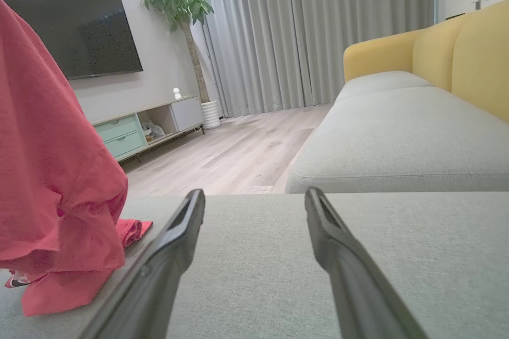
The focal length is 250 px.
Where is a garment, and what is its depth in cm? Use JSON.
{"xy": [44, 177], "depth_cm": 24.0}
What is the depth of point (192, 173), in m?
1.851
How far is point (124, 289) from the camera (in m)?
0.065
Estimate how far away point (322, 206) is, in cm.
9.4
